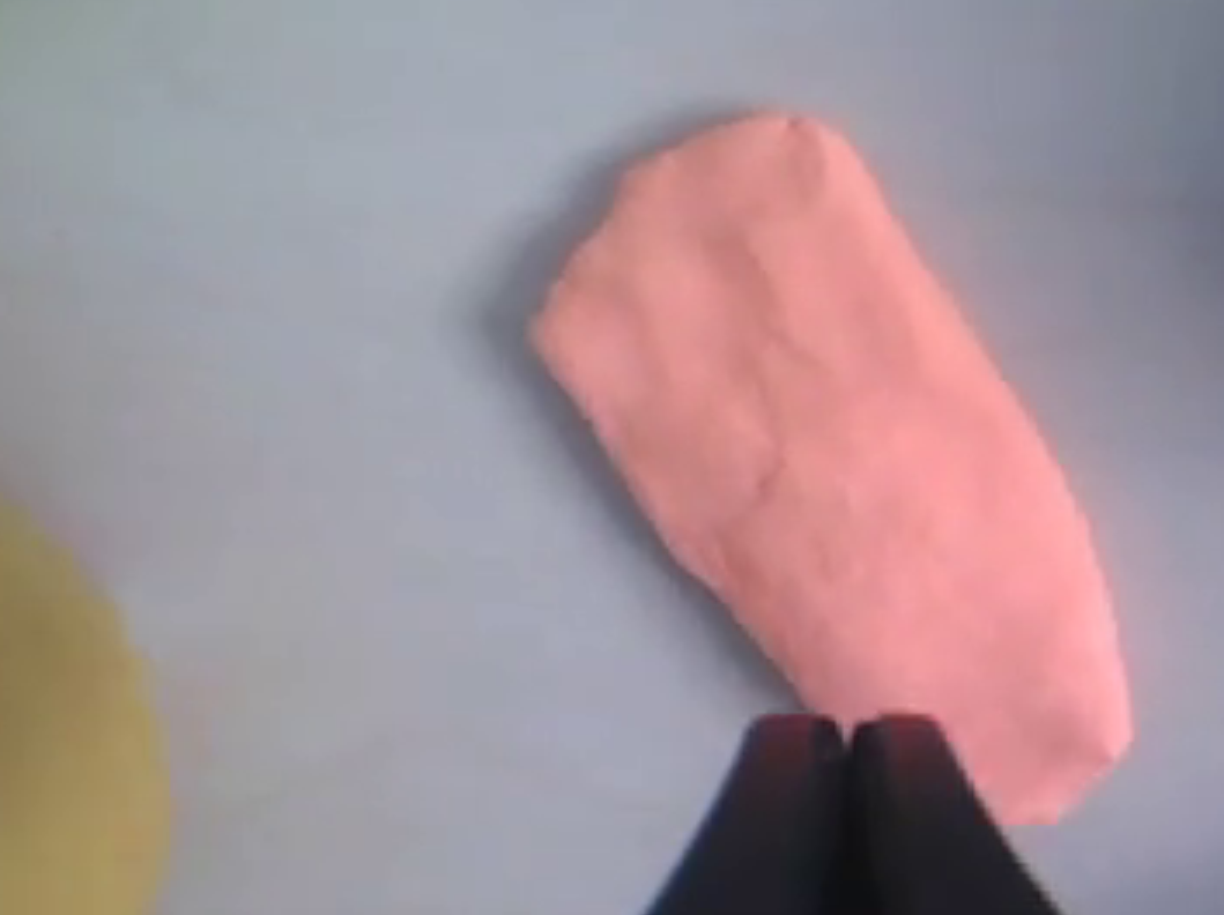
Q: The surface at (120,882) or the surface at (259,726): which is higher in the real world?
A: the surface at (120,882)
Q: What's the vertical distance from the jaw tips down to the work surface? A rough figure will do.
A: ~3 inches
